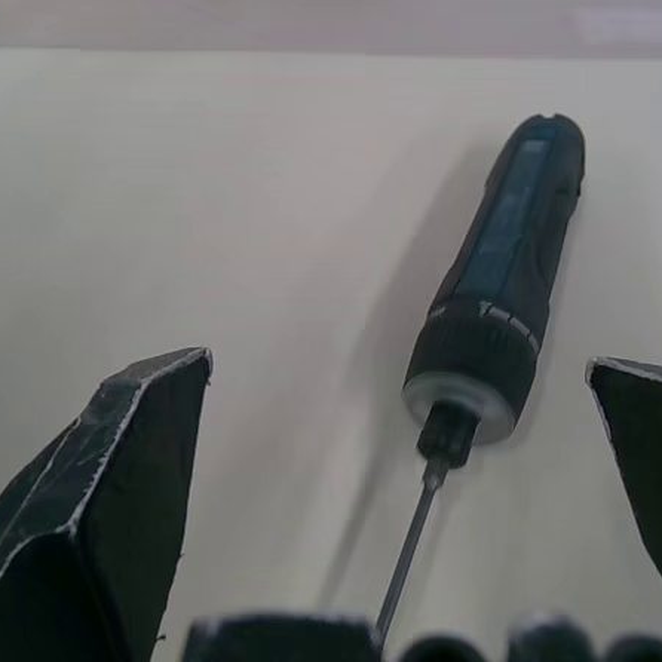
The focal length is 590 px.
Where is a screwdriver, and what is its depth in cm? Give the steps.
Location: (499, 291)
Endpoints: (411, 354), (526, 397)
Apparent size = √((526 − 411)² + (397 − 354)²) = 123 px
True size ≈ 3.6 cm
Depth = focal length × true size / apparent size = 590 × 3.6 / 123 = 17.3 cm
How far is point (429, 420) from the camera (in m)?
0.17
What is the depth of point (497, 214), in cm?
21.4
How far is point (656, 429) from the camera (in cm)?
8.3
